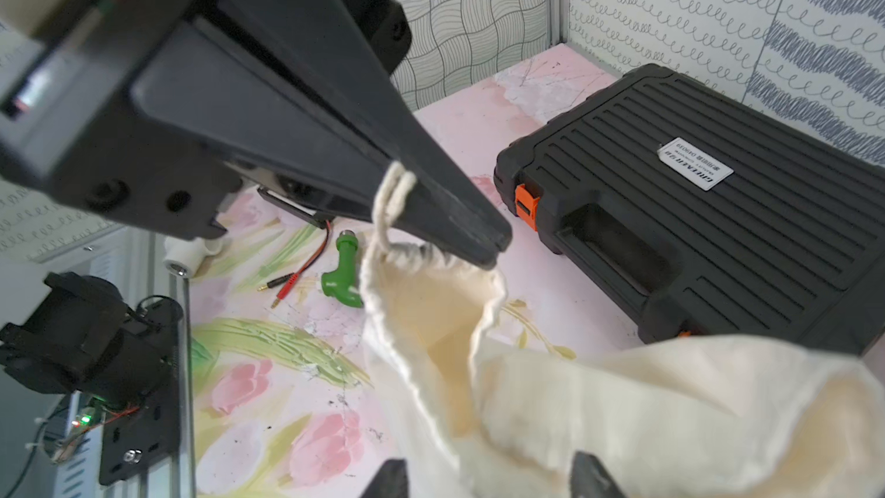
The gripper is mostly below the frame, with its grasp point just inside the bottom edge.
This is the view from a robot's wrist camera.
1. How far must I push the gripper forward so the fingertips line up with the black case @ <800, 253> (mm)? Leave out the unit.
243
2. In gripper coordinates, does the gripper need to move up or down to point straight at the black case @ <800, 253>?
down
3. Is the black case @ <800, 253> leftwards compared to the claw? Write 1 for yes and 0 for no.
0
